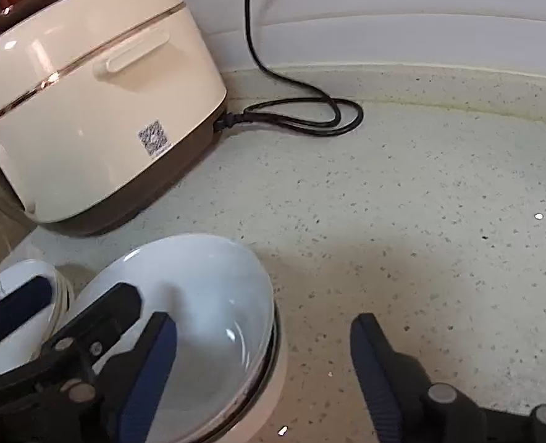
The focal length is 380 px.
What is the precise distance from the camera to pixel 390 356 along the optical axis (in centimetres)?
8.9

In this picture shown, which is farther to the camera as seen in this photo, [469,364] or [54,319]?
[54,319]

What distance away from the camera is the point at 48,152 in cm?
27.1

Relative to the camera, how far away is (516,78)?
275mm

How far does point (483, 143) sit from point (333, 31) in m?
0.197

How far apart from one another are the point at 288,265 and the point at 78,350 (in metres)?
0.161

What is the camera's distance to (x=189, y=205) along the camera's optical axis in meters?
0.342

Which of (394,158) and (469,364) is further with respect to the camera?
(394,158)

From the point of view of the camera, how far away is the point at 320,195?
295 mm

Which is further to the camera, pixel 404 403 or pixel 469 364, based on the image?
pixel 469 364

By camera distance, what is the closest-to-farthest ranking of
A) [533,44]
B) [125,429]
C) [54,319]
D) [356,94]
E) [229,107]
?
[125,429], [54,319], [533,44], [356,94], [229,107]

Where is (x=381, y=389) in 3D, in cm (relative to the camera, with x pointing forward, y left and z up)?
(8.3, -2.6, -4.1)

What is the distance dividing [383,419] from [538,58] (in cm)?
33.7

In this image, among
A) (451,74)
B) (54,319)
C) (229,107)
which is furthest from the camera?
(229,107)

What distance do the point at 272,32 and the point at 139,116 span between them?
0.204 meters

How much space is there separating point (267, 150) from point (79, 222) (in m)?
0.195

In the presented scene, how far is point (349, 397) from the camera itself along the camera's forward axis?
170mm

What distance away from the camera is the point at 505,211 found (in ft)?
0.729

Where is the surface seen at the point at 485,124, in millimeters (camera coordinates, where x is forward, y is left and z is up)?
(300, -194, 89)

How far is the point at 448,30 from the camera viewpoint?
0.294 meters

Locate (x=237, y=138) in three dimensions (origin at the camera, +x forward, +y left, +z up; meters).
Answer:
(0.413, 0.039, 0.092)

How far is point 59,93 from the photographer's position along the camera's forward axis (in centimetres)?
25.4

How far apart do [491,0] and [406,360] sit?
320mm
